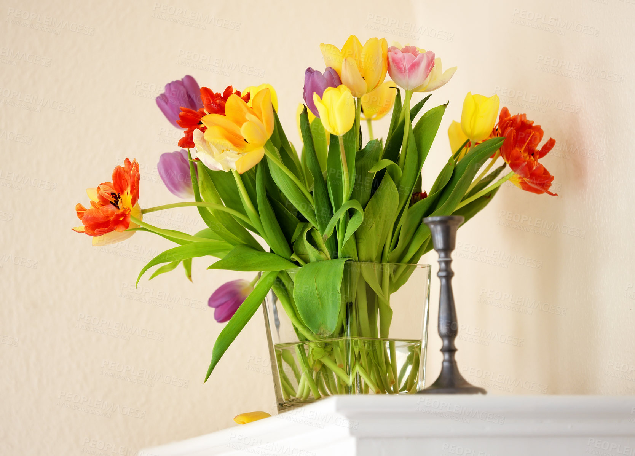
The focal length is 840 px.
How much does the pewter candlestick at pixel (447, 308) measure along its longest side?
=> Looks like 14.9 cm.
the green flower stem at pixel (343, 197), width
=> The green flower stem at pixel (343, 197): about 0.5 cm.
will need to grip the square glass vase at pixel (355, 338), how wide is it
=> Roughly 16.2 cm.
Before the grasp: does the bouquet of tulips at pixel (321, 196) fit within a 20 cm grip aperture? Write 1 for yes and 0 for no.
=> 0
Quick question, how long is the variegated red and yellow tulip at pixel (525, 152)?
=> Maybe 9.2 cm.
